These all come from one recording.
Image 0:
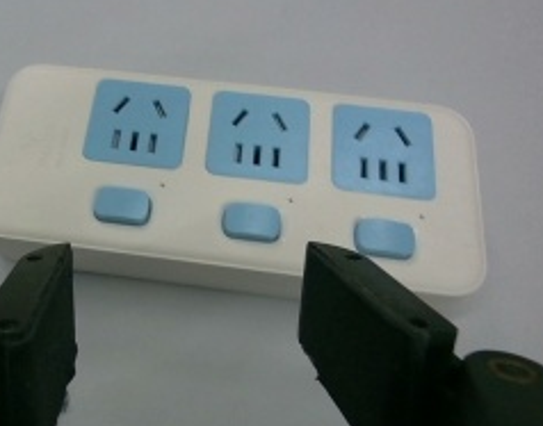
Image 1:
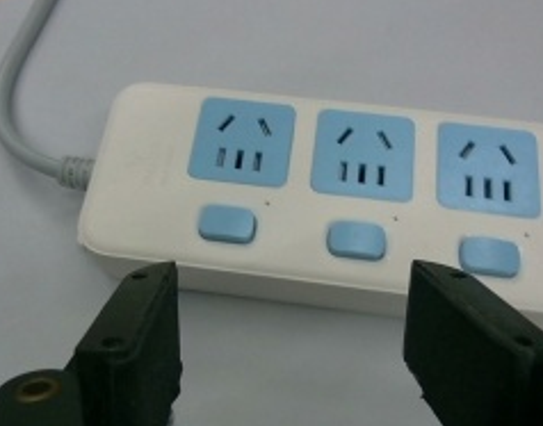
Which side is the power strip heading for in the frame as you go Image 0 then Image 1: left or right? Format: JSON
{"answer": "right"}

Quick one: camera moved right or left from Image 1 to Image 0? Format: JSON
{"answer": "right"}

